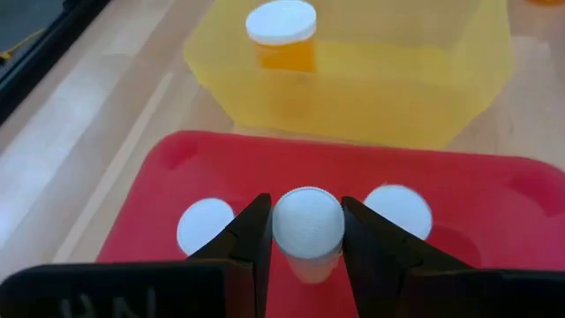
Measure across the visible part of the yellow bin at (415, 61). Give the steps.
Real size ≈ 17.5 cm
Edges: (195, 74), (510, 74)
Size in the image = 510 − 195 = 315 px
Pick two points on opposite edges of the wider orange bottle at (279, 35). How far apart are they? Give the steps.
Real size ≈ 4.0 cm
Edges: (249, 35), (312, 35)
Size in the image = 312 − 249 = 63 px
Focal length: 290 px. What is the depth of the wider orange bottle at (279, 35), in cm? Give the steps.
Distance from the camera = focal length × real size / size in the image = 290 × 4.0 / 63 = 18.4 cm
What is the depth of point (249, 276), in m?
0.067
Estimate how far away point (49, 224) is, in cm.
21.0
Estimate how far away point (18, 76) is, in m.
0.294
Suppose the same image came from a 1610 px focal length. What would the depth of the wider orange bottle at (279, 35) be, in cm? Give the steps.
Distance from the camera = focal length × real size / size in the image = 1610 × 4.0 / 63 = 102.2 cm
